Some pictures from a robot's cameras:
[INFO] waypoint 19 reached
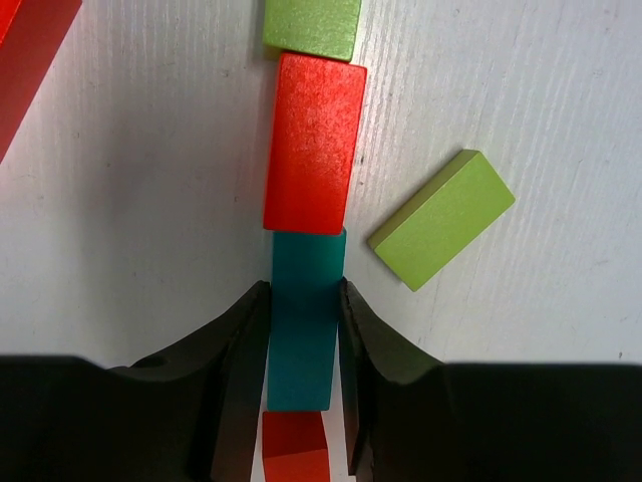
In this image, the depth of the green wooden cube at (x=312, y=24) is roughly 4.1 in.
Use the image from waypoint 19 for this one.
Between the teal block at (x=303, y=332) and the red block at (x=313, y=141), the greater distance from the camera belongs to the teal block.
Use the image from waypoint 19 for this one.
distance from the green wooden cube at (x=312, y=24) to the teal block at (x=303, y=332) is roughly 3.9 in
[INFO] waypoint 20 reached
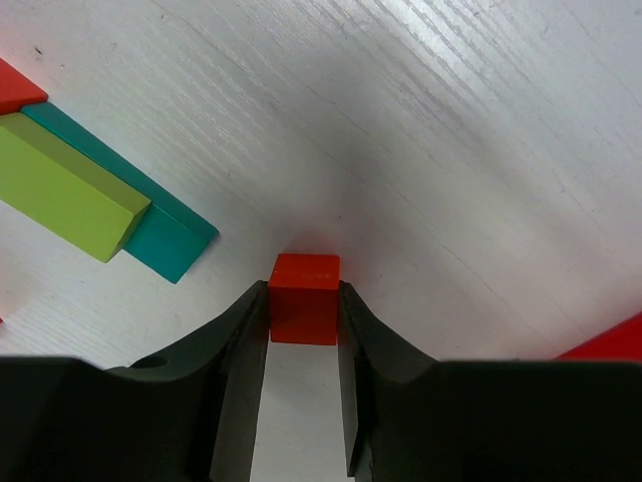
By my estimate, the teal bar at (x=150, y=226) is 5.7 in from the camera.
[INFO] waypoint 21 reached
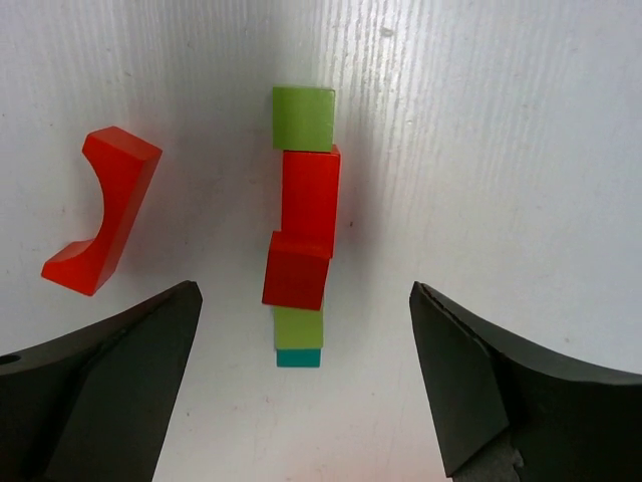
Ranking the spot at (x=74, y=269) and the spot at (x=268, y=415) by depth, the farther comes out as the spot at (x=268, y=415).
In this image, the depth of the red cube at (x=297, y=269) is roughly 6.2 in.
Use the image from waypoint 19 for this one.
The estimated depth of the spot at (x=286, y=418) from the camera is 6.4 in.
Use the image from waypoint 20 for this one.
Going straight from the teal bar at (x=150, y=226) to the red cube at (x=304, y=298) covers 2.5 in.
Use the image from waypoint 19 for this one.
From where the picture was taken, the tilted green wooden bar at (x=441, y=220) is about 5.5 in away.
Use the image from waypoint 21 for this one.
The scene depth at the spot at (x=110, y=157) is 6.4 in.
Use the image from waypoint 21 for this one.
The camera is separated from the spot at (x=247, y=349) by 9.3 in.
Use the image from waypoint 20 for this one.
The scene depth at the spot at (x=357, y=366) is 3.0 in.
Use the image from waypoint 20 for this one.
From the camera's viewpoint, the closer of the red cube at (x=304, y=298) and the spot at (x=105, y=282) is the red cube at (x=304, y=298).
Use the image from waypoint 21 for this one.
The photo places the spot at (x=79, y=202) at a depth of 7.6 in.
